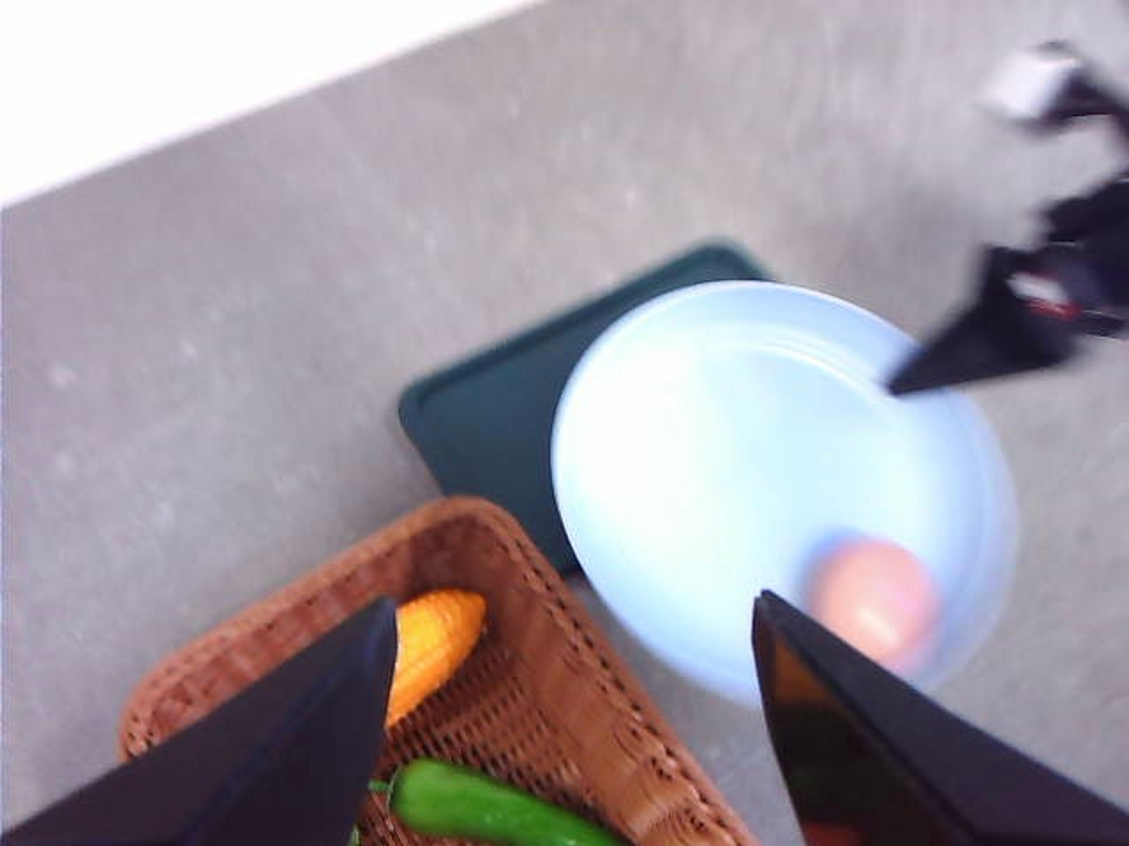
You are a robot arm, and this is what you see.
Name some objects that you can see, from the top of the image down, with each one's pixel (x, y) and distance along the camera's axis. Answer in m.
dark green tray: [482, 423], 0.508 m
pink round object: [877, 596], 0.333 m
orange vegetable: [438, 630], 0.386 m
brown wicker basket: [542, 704], 0.399 m
green chili pepper: [431, 797], 0.348 m

